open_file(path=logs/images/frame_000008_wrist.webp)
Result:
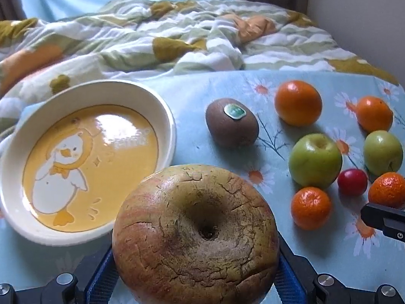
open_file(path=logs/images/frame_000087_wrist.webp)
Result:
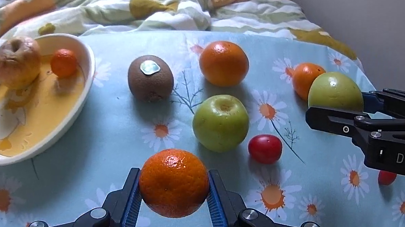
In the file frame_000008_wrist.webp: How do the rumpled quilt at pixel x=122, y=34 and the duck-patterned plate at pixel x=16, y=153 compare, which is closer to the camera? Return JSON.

{"answer": "duck-patterned plate"}

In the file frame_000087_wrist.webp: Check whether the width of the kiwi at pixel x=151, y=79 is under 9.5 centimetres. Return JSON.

{"answer": true}

